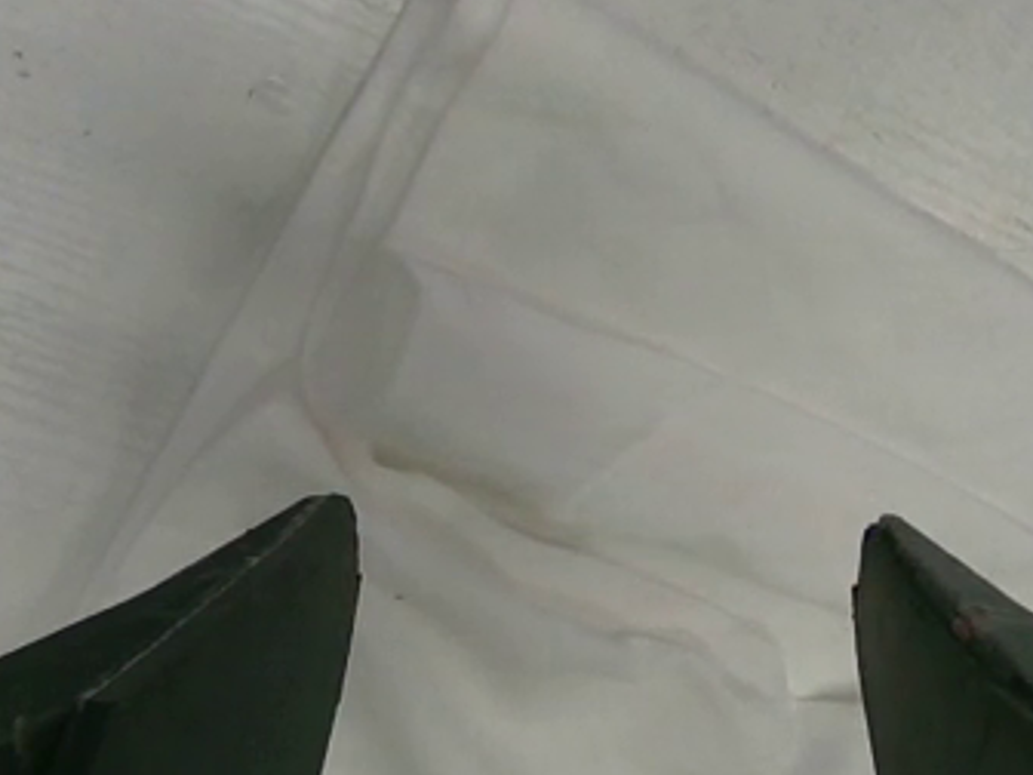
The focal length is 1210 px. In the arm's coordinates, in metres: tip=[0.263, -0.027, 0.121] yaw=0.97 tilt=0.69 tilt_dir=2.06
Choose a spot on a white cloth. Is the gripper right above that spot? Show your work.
White cloth: at (619, 358)
Where the gripper would land: (434, 335)
Gap right in the image ≈ 0.040 m
Gap up in the image ≈ -0.009 m
Image right, in the arm's axes = (cos(yaw), sin(yaw)) = (cos(0.97), sin(0.97)) = (0.565, 0.825)
Image up, in the arm's axes = (-sin(yaw), cos(yaw)) = (-0.825, 0.565)
Move = gap right × image right + gap up × image up = 0.040 × (0.565, 0.825) + (-0.009) × (-0.825, 0.565) = (0.030, 0.028) m
Goal = tip + move = (0.263, -0.027) + (0.030, 0.028) = (0.293, 0.001) m
Distance to move = √(0.030² + 0.028²) = 0.041 m
Lined up (within 0.02 m)? 0.041 ≥ 0.02, so no
